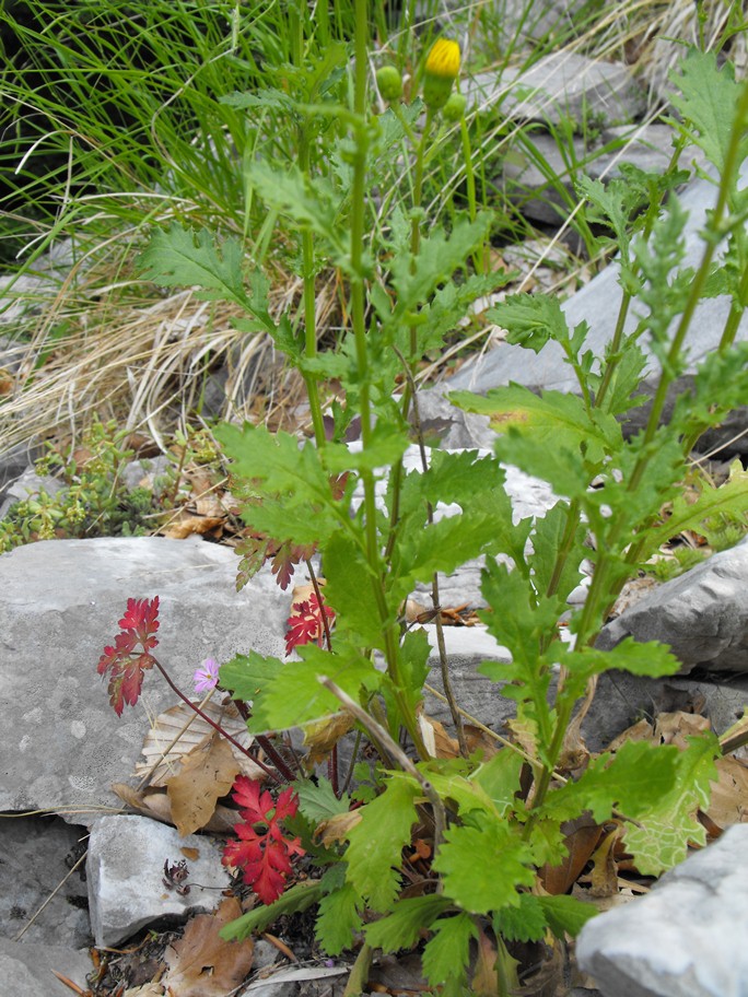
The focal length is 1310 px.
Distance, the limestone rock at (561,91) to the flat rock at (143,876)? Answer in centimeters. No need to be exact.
94 cm.
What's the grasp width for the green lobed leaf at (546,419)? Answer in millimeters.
40 mm.
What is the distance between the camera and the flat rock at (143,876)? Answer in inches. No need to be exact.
28 in.
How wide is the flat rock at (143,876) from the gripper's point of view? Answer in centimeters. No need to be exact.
7 cm.
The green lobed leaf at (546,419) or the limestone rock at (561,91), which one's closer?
The green lobed leaf.
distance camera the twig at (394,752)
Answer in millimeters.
590 mm.
